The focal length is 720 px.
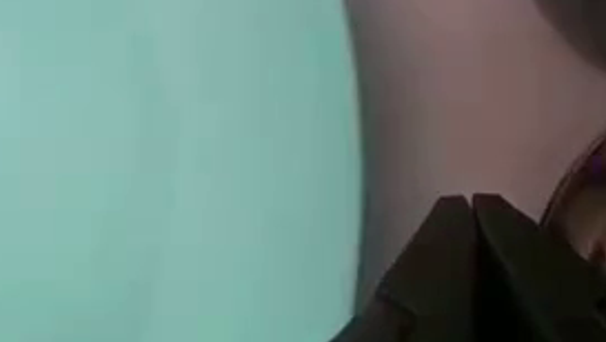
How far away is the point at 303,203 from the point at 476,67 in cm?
4.1

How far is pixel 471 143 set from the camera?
12.9 centimetres

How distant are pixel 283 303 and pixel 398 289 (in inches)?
2.02

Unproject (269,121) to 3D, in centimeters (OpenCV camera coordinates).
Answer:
(-0.5, -0.9, 13.0)

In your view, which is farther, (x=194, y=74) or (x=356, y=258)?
(x=194, y=74)

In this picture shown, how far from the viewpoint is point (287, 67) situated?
0.13 m

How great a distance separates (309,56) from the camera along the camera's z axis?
125 millimetres

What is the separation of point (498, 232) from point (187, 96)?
0.241ft

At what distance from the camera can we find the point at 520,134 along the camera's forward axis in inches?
4.96

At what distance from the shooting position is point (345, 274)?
11.8cm

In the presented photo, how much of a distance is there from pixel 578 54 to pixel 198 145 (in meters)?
0.07

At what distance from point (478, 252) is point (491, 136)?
0.05 metres

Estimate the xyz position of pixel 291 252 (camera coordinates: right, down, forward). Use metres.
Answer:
(-0.001, 0.013, 0.125)

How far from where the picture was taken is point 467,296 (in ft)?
0.24

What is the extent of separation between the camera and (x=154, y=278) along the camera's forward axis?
142mm

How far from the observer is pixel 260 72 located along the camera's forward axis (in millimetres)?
132

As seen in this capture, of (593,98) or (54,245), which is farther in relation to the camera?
(54,245)

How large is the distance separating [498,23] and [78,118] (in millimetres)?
87

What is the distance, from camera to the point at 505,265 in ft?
0.27

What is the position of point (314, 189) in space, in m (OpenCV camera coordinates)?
(0.002, 0.003, 0.123)
